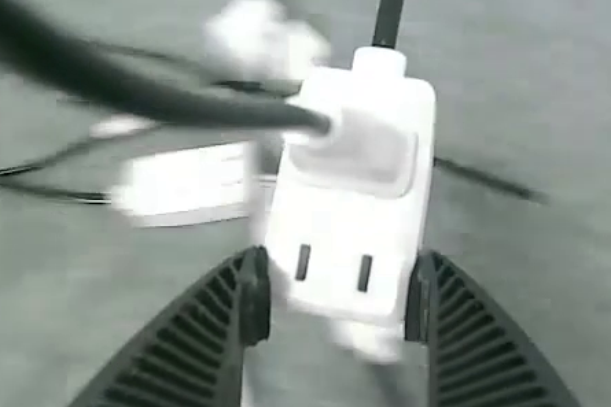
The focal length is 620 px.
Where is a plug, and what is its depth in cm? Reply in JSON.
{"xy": [350, 193], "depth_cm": 12.5}
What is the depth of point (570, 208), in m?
0.316
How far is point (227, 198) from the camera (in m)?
0.286
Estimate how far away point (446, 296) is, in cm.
10.7
